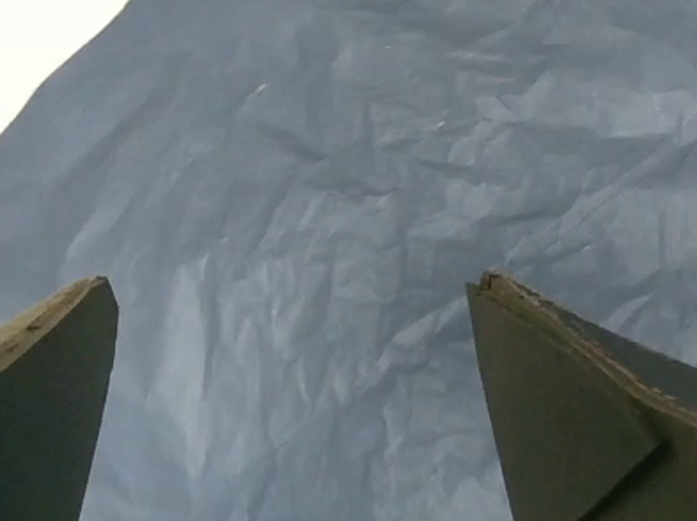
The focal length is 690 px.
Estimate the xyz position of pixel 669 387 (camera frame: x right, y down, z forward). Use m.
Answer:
(0.039, 0.015, 0.088)

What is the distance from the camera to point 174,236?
378 mm

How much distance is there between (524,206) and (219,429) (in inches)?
7.51

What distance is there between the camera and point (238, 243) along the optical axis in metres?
0.36

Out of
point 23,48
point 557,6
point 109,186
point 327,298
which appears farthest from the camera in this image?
point 23,48

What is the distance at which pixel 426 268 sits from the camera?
1.067ft

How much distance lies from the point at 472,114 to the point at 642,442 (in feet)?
0.84

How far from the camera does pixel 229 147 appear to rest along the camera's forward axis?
36.8 cm

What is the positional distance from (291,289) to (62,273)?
150 mm

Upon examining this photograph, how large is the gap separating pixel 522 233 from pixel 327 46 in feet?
0.44

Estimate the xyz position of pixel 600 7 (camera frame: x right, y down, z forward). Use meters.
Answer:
(0.108, -0.109, 0.298)

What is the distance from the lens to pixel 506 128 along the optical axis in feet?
1.03

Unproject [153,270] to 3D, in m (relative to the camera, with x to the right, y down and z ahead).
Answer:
(-0.109, 0.005, 0.381)

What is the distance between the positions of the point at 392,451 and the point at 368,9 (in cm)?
21.3

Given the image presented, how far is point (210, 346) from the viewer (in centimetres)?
36.7

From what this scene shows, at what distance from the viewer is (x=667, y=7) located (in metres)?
0.29

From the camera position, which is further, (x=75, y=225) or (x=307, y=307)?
(x=75, y=225)

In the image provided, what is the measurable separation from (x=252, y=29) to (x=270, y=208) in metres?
0.10

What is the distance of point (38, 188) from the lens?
0.42m

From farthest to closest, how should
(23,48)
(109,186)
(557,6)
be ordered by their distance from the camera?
(23,48) > (109,186) > (557,6)

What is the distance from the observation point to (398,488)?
32.7 cm

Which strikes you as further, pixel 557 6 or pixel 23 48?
pixel 23 48
